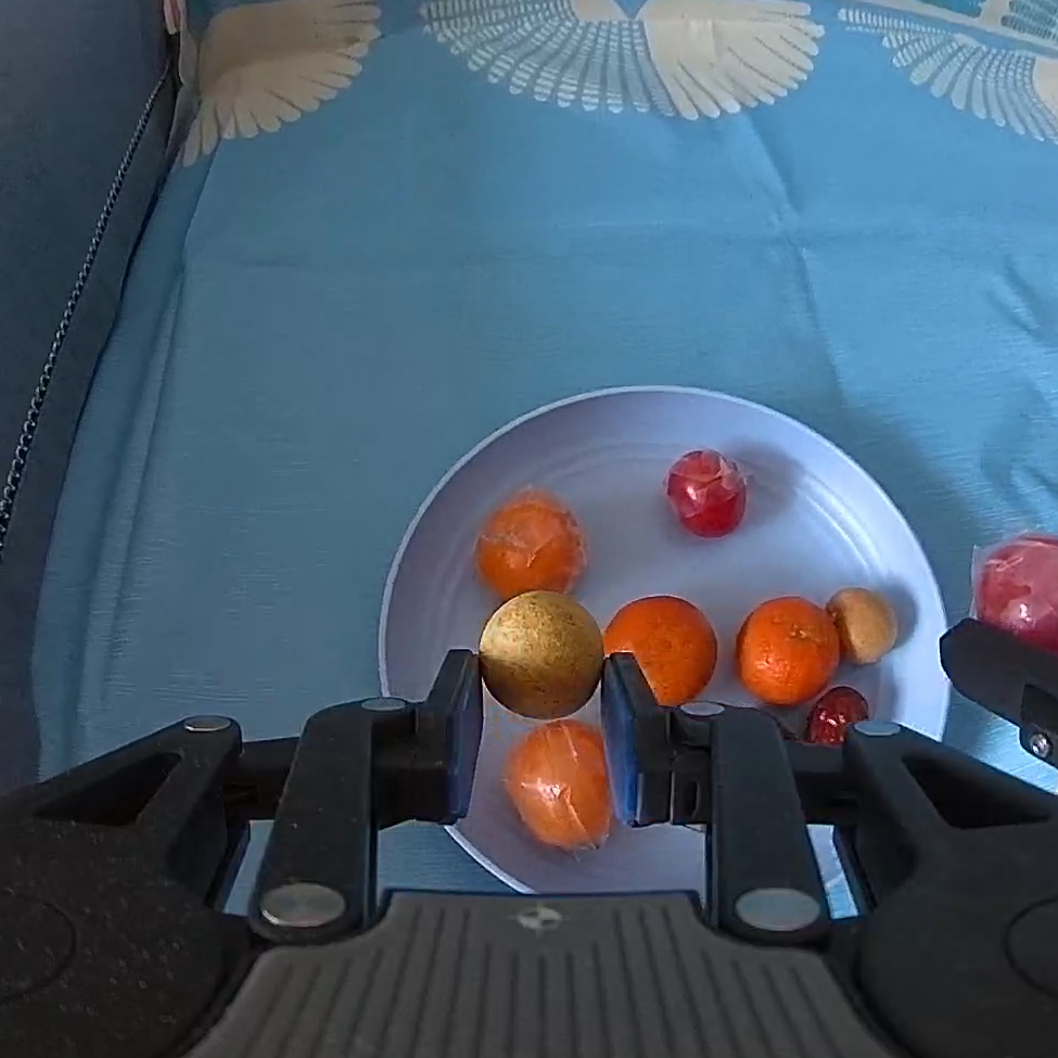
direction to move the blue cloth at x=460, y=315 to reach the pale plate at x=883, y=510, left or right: right
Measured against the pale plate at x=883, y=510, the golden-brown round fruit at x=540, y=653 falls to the left in the image.
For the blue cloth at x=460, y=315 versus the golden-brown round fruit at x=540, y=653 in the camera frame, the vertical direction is up.
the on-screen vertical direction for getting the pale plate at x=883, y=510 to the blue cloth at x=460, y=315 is up
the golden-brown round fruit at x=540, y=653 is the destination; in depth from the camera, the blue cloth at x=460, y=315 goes closer
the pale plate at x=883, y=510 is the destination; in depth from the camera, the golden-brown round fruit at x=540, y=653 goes farther
